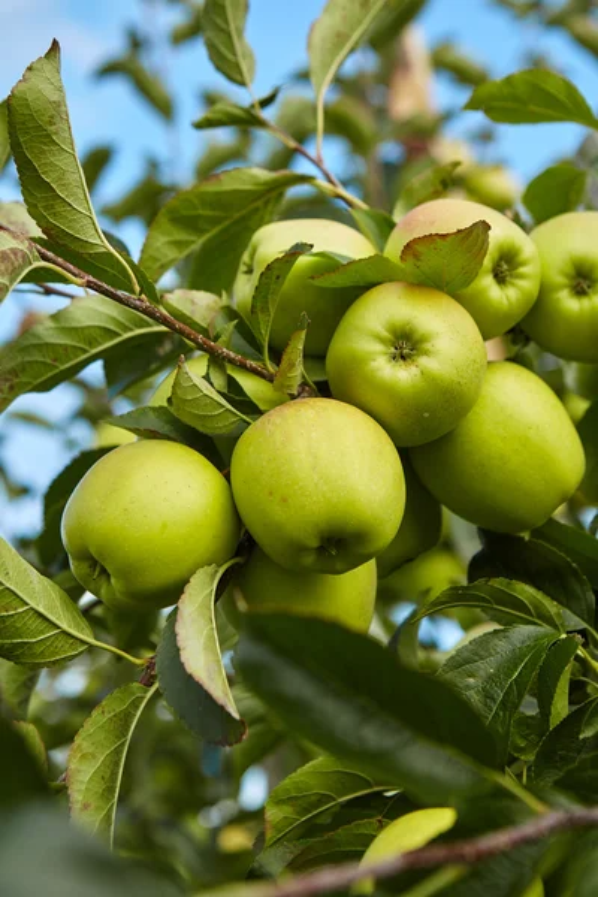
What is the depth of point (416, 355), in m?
0.924
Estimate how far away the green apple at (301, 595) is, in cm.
92.1
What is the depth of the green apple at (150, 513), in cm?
91.1
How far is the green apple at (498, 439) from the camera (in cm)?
96.5
